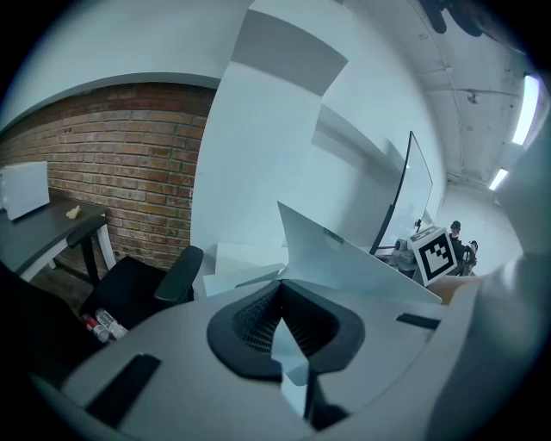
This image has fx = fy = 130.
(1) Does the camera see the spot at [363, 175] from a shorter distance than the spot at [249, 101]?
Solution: No
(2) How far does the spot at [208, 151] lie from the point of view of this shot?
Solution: Approx. 395 mm
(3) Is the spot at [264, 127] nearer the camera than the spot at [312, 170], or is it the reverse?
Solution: The spot at [264, 127]
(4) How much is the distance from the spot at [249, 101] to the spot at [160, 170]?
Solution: Approx. 524 mm
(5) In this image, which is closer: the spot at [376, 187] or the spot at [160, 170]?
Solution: The spot at [160, 170]
